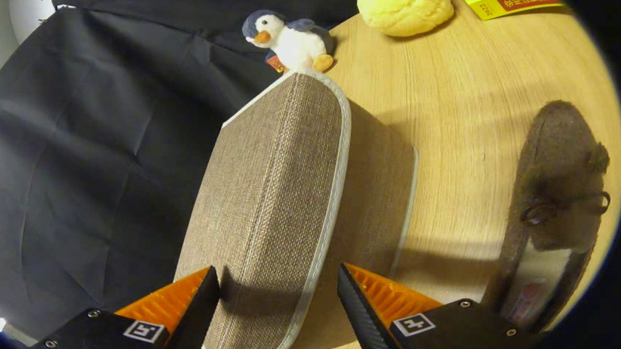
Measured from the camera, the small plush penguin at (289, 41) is 42.9 cm away.
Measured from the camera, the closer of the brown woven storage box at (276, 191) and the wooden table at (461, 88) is the brown woven storage box.
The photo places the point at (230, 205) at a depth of 17.2 cm.
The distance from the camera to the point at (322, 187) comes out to 15.6 cm.
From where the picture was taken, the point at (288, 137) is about 14.6 cm away.
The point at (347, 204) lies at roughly 17.7 cm from the camera.
